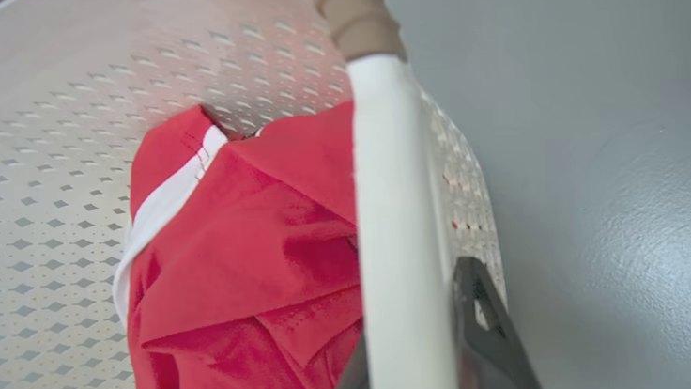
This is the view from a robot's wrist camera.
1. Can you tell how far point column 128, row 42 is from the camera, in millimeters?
171 millimeters
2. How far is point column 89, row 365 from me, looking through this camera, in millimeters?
242 millimeters
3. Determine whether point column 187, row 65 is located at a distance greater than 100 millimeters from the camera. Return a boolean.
true
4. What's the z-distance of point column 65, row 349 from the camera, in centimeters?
23.9 centimeters
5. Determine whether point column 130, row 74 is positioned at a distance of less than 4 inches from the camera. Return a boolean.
false
